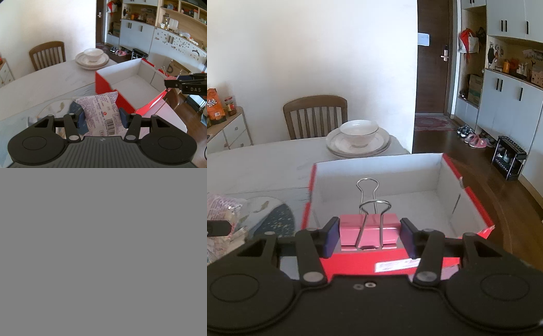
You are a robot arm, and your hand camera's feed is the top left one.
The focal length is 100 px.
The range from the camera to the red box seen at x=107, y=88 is 34.8 centimetres.
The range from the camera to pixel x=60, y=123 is 9.1 centimetres.
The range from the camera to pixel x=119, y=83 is 47.7 centimetres.
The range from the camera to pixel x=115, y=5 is 215.0 centimetres.
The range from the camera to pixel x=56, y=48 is 101.6 centimetres.
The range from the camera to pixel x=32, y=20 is 65.6 centimetres.
